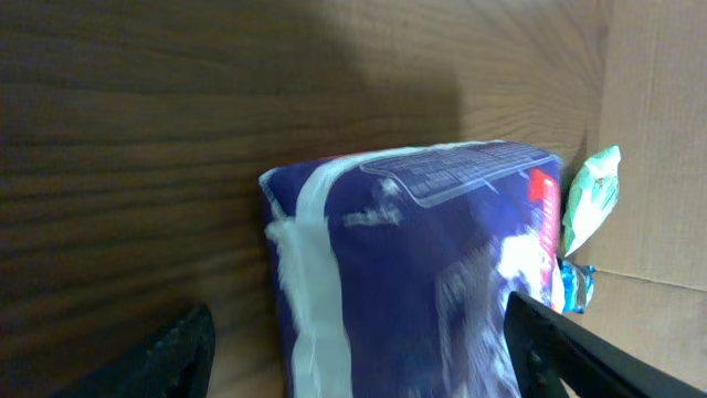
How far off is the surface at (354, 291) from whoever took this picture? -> about 0.090 m
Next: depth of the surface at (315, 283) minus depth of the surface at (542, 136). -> about -0.224 m
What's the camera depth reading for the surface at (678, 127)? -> about 0.441 m
